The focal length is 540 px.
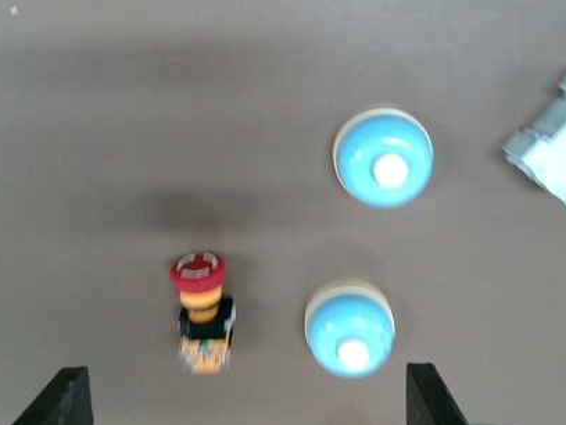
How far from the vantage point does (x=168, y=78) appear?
344 millimetres

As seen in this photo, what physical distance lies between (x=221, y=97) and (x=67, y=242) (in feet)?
0.503

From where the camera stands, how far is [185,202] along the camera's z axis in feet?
1.220

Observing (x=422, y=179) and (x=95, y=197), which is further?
(x=95, y=197)

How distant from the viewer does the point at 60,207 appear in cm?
37.6

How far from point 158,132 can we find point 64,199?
8.4 cm

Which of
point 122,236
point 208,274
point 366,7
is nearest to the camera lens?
point 366,7

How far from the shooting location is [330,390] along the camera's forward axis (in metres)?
0.419

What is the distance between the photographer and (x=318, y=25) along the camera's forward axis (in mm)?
331

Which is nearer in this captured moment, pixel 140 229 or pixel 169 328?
pixel 140 229

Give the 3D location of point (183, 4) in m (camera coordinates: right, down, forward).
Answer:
(-0.062, -0.130, 0.329)

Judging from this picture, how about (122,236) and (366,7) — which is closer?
(366,7)

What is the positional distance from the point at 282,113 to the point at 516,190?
0.167 meters

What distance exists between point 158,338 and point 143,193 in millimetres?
113

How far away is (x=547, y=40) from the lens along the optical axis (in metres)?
0.329

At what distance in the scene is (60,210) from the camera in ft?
1.235

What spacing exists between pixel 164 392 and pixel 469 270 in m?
0.248

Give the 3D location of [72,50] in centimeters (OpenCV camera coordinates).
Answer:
(-13.6, -10.5, 34.0)

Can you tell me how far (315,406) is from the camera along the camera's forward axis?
16.67 inches

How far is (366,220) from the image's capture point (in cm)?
37.3

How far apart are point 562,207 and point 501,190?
0.145ft

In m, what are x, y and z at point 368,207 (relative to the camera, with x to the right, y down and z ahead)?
(0.058, -0.004, 0.370)

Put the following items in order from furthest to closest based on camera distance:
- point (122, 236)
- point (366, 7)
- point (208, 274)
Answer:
point (122, 236), point (208, 274), point (366, 7)
